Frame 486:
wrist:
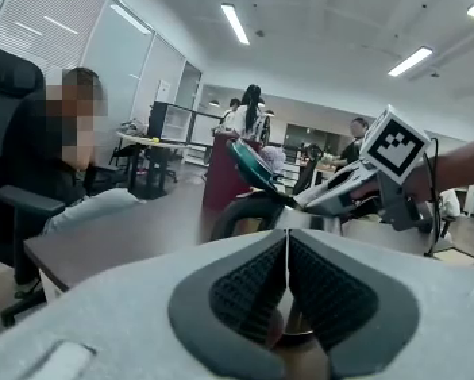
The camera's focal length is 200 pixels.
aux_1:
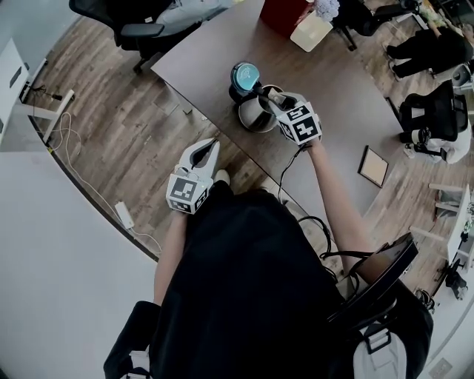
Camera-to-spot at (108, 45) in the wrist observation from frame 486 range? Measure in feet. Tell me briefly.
About 6.9 feet from the camera.

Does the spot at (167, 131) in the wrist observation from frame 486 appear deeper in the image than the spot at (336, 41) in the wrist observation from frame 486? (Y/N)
N.

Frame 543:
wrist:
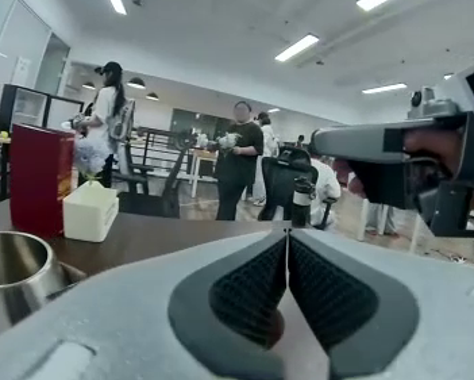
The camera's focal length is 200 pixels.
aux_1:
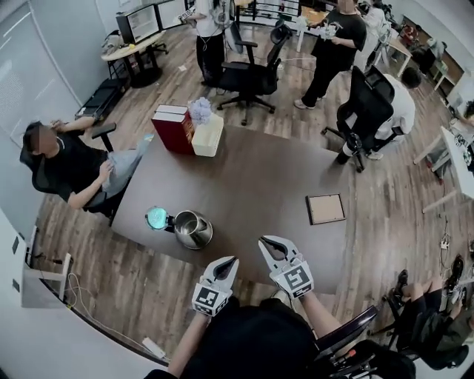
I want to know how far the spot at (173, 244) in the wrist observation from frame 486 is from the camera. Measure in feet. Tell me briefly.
Estimated at 1.7 feet.

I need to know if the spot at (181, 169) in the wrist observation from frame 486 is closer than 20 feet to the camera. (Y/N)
Y.

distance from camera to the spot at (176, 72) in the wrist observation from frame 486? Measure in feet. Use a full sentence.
The spot at (176, 72) in the wrist observation from frame 486 sits about 11.8 feet away.

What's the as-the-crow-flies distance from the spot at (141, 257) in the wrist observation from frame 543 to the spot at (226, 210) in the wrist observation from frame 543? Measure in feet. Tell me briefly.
My estimate is 6.2 feet.

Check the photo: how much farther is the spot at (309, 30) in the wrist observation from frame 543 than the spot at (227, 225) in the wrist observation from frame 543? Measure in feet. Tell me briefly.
7.1 feet, approximately.

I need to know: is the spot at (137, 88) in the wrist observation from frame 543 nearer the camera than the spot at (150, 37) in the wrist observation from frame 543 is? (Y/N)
N.

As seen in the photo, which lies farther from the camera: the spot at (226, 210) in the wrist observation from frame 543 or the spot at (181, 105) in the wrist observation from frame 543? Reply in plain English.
Looks like the spot at (181, 105) in the wrist observation from frame 543.

